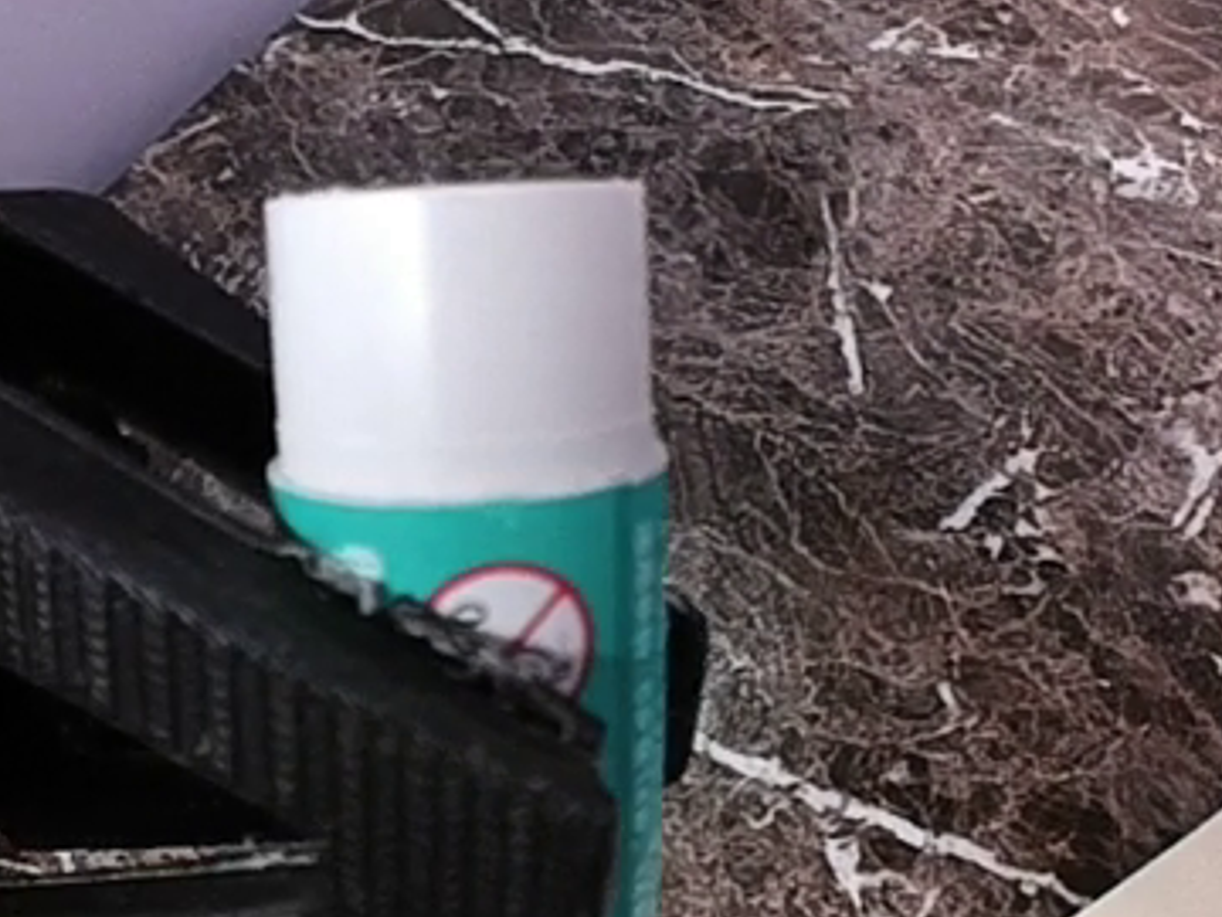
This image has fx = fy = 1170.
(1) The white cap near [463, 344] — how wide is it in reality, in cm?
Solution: The white cap near [463, 344]: about 2.0 cm.
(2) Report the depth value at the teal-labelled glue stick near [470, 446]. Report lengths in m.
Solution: Maybe 0.059 m.
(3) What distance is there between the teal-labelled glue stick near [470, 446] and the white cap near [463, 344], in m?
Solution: Roughly 0.005 m in a straight line.
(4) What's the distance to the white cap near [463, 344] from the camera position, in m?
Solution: The white cap near [463, 344] sits about 0.058 m away.
